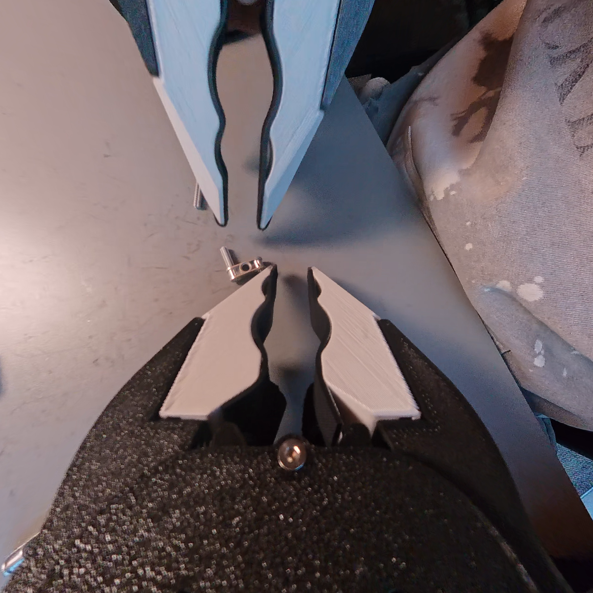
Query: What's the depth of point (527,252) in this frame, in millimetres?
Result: 128
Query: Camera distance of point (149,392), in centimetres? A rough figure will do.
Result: 7
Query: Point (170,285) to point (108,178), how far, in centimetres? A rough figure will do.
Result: 8
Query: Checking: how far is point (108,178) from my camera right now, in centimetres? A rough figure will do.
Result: 16
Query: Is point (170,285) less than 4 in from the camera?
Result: no
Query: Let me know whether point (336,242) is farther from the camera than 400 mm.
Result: no
